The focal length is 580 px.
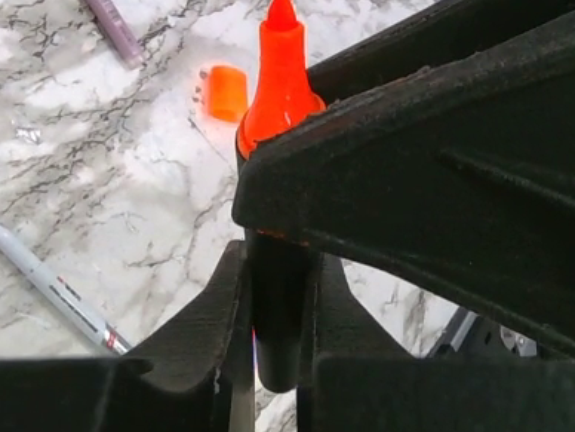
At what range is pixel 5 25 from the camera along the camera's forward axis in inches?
11.02

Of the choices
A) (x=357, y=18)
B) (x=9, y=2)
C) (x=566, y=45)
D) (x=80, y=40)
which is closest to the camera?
(x=566, y=45)

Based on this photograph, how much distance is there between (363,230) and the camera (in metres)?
0.098

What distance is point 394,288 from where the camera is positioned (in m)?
0.467

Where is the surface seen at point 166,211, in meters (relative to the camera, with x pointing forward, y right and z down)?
(0.327, -0.067, -0.003)

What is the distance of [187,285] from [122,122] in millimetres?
96

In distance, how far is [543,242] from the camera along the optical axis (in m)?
0.094

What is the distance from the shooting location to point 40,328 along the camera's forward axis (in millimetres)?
267

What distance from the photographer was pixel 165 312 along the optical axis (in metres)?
0.314

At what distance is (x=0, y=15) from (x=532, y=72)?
10.87 inches

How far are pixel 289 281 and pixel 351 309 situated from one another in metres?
0.023

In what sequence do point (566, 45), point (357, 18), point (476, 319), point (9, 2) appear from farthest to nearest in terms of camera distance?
point (476, 319), point (357, 18), point (9, 2), point (566, 45)

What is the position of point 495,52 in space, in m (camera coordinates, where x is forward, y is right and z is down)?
(0.082, 0.030, -0.024)

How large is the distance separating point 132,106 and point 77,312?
0.117 metres

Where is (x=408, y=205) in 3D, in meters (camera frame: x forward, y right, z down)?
(0.094, 0.020, -0.002)

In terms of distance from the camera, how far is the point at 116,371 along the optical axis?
0.041 metres

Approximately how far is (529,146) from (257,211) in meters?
0.045

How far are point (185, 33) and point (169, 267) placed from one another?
0.148 meters

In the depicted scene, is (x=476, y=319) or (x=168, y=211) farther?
(x=476, y=319)

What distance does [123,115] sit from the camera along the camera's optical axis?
0.318 metres

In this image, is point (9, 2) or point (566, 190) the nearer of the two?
point (566, 190)

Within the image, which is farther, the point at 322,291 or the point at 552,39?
the point at 322,291

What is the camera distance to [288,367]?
0.248ft
